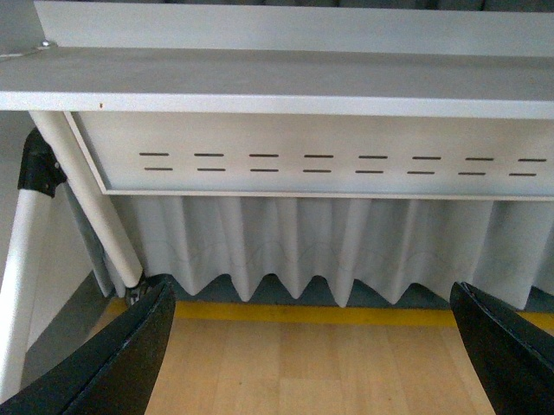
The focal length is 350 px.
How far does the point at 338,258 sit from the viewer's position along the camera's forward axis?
725 mm

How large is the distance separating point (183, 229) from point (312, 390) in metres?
0.401

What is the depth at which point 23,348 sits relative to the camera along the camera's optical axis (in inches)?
17.51

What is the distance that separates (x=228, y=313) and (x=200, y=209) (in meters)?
0.263

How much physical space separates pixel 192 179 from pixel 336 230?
29.9cm

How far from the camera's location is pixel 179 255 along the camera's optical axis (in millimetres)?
731

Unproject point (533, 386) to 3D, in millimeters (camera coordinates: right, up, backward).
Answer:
(53, -36, -71)

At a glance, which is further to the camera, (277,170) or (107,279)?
(107,279)

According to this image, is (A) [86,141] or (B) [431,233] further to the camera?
(B) [431,233]

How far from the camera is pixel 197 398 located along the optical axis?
0.636 m

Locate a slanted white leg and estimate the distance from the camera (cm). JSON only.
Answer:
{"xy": [86, 200], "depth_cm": 54.8}

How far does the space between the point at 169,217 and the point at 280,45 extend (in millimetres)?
383

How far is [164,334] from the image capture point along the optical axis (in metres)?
0.093

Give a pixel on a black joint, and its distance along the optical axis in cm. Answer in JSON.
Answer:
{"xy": [36, 165], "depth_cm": 47.1}

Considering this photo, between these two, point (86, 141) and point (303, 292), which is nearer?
point (86, 141)

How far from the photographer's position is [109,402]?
0.227ft

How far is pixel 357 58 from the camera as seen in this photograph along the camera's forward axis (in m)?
0.502

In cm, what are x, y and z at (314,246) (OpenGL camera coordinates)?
(8.0, -7.2, -72.9)

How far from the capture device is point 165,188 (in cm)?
59.8
